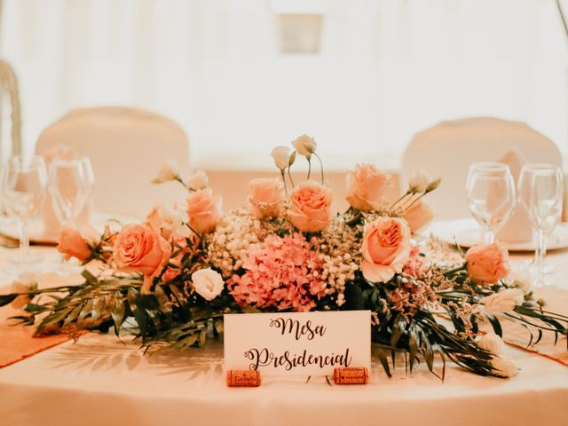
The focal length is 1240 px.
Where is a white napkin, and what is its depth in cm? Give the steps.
Location: (519, 214)
Edges: (513, 150), (516, 241)
Size in the image = sqrt((516 - 513)^2 + (241 - 150)^2) = 91 px
Actual size ≈ 17.6 cm
Depth = focal length * actual size / size in the image = 1240 * 17.6 / 91 = 239.8 cm
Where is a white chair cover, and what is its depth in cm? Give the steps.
Location: (469, 149)
Edges: (401, 176), (543, 135)
Size in the image = sqrt((543 - 401)^2 + (176 - 135)^2) = 148 px
Actual size ≈ 36.8 cm
Depth = focal length * actual size / size in the image = 1240 * 36.8 / 148 = 308.3 cm
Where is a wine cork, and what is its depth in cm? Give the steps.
Location: (243, 378)
Edges: (227, 377), (260, 379)
Size in the image = sqrt((260 - 227)^2 + (379 - 377)^2) = 33 px
Actual size ≈ 4.4 cm
Depth = focal length * actual size / size in the image = 1240 * 4.4 / 33 = 165.3 cm
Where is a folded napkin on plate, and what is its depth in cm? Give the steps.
Location: (49, 201)
Edges: (58, 237), (59, 145)
Size in the image = sqrt((59 - 58)^2 + (237 - 145)^2) = 92 px
Actual size ≈ 18.2 cm
Depth = focal length * actual size / size in the image = 1240 * 18.2 / 92 = 245.3 cm
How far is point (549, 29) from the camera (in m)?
4.040
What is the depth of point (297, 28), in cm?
396.5
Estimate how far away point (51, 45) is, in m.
4.061
